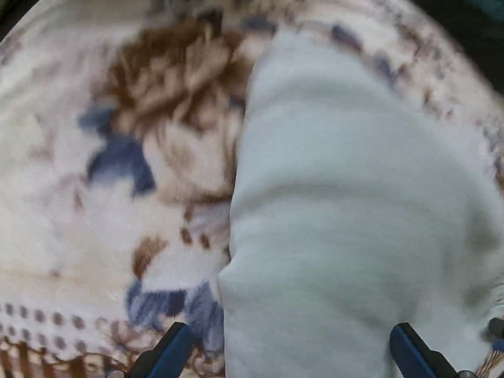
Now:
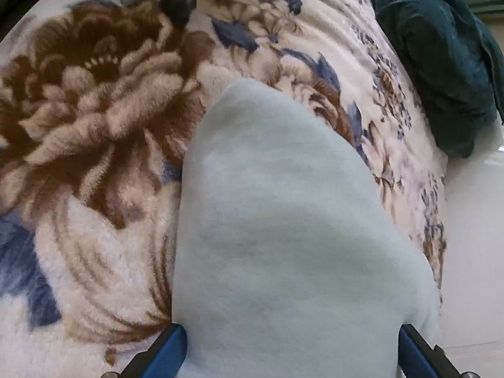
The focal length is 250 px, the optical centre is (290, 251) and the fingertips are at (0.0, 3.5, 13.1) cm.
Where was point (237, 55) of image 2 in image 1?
[265, 35]
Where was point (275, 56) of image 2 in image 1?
[295, 30]
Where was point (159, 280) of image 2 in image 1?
[230, 167]
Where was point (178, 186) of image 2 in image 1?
[243, 107]
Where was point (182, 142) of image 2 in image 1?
[241, 85]
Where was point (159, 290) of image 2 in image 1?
[230, 173]
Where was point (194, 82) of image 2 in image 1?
[237, 57]
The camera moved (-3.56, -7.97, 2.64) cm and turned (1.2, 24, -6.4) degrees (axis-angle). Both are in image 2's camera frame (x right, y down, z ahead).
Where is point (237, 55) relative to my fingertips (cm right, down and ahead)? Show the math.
Same point in image 1: (265, 35)
Lens distortion: too large to triangulate
Estimated depth ≈ 13.7 cm
Right of the camera ≈ -3.9 cm
Down from the camera ≈ -14.3 cm
Offset = (right, down, depth) - fingertips = (-3.9, -14.3, 13.7) - (0.0, 3.5, 13.1) = (-3.9, -17.8, 0.6) cm
Would the fingertips close on that exact spot? no
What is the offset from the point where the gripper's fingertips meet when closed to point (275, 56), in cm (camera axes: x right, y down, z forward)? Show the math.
Same point in image 1: (295, 30)
Lens distortion: too large to triangulate
Estimated depth ≈ 16.3 cm
Right of the camera ≈ -1.3 cm
Down from the camera ≈ -16.4 cm
Offset = (right, down, depth) - fingertips = (-1.3, -16.4, 16.3) - (0.0, 3.5, 13.1) = (-1.3, -19.9, 3.2) cm
Would the fingertips close on that exact spot? no
